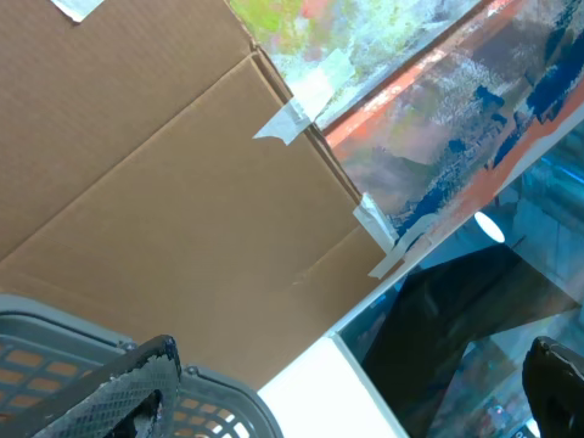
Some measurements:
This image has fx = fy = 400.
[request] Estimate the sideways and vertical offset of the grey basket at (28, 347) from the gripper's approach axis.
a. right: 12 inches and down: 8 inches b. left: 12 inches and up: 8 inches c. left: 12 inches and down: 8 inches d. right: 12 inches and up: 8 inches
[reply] c
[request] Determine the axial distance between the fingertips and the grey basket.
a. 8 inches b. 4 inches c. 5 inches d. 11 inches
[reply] a
